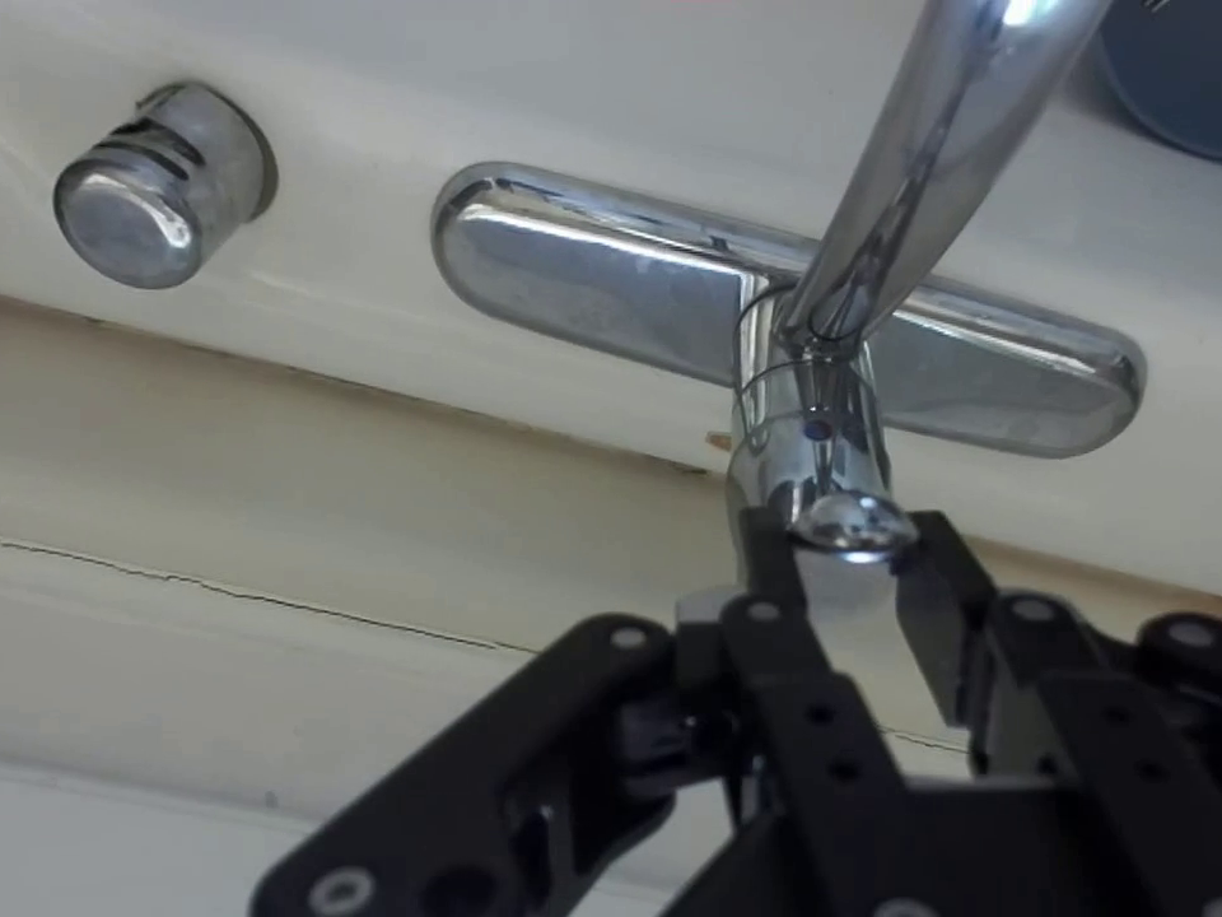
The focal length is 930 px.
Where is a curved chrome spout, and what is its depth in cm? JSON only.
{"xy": [996, 49], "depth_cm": 16.0}
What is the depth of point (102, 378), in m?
0.352
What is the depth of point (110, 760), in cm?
27.3
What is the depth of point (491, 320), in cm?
33.7
